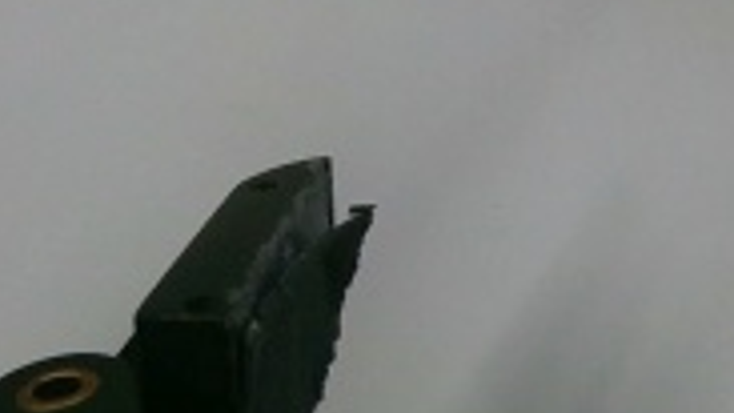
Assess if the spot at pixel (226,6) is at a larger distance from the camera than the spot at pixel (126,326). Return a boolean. true
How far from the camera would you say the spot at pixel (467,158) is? Approximately 8.1 inches.
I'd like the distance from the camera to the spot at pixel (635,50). That's 8.7 inches.
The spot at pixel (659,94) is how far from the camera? Maybe 8.4 inches.
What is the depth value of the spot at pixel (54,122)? Maybe 8.6 inches.
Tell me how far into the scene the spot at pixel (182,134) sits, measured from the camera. Roughly 8.5 inches from the viewpoint.
